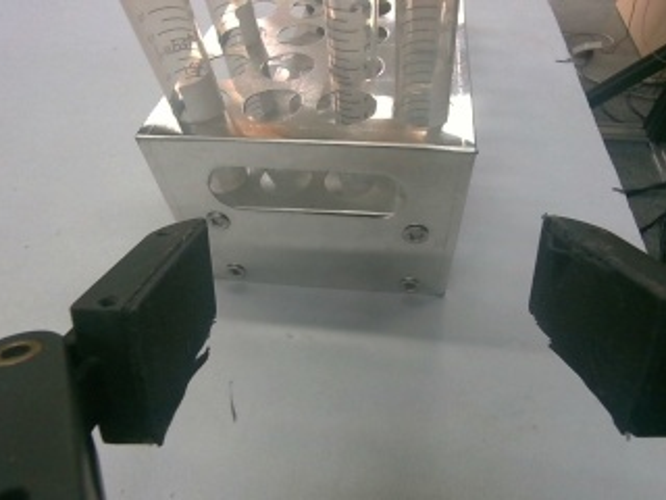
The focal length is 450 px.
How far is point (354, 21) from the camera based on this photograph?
0.12 metres

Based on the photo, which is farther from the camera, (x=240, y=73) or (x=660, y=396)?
(x=240, y=73)

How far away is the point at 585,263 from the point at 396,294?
10.1 cm

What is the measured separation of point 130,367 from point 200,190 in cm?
9.1

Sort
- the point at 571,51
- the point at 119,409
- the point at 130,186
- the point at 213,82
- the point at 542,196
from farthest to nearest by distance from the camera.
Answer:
the point at 571,51
the point at 130,186
the point at 542,196
the point at 213,82
the point at 119,409

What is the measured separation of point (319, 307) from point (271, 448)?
55mm

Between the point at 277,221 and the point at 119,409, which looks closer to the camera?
the point at 119,409

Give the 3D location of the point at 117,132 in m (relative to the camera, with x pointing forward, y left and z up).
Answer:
(0.266, 0.126, 0.069)

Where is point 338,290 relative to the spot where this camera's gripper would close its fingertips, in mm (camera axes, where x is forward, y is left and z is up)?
(73, 9, -10)

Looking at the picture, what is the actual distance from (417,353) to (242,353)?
65 millimetres

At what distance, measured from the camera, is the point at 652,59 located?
1141 millimetres

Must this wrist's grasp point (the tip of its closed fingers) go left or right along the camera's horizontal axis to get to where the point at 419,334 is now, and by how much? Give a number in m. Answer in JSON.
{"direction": "right", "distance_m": 0.022}

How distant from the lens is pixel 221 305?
184mm

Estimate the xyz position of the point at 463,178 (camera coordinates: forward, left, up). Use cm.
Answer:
(13.2, -3.8, 2.1)

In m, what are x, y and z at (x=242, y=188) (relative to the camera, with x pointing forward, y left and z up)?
(0.157, 0.031, 0.021)

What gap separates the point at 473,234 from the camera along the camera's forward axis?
0.656ft

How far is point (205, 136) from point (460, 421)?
12.2 centimetres

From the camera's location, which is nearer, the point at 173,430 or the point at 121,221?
the point at 173,430

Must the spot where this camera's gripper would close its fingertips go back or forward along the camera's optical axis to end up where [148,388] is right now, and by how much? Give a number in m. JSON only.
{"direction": "back", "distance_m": 0.040}

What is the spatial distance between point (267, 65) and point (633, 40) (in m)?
1.97

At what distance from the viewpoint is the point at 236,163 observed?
14.0cm

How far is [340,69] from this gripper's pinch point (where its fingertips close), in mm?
61

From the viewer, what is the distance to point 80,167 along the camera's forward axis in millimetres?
248

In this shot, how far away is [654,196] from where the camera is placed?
3.773 ft

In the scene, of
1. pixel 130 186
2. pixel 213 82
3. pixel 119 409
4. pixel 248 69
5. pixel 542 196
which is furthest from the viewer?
pixel 130 186

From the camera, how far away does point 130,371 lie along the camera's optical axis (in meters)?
0.07

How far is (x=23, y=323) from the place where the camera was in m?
0.18
